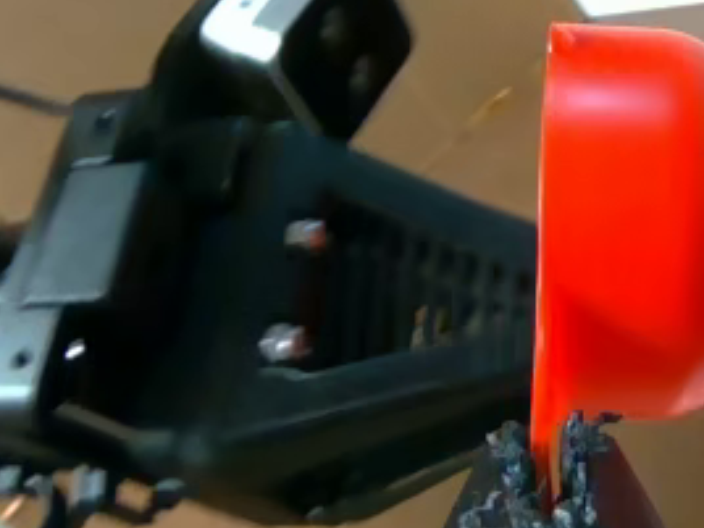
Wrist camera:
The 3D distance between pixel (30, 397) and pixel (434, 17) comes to 34.2 inches.
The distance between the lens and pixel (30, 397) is 5.7 inches.
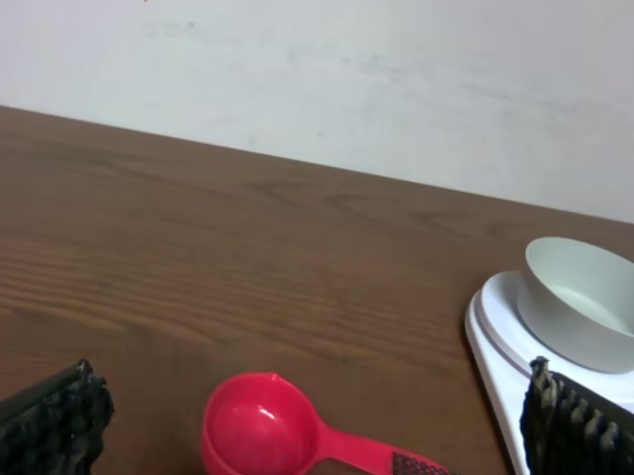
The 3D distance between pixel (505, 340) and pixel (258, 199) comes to 11.5 inches.
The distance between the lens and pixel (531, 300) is 12.6 inches.
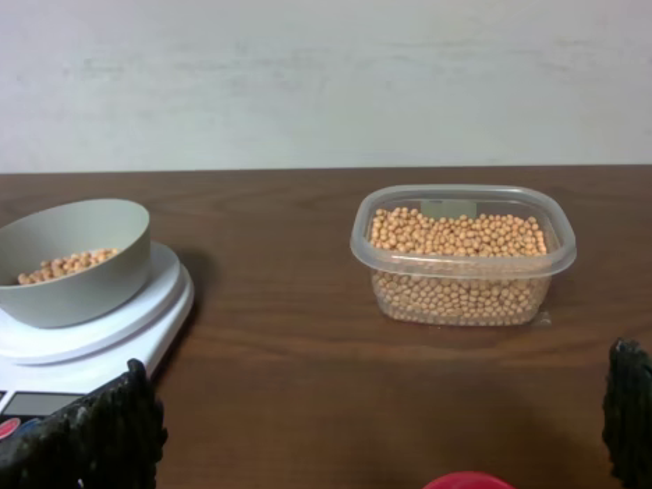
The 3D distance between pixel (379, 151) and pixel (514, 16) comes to 8.9 inches.
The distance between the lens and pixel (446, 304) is 12.7 inches.
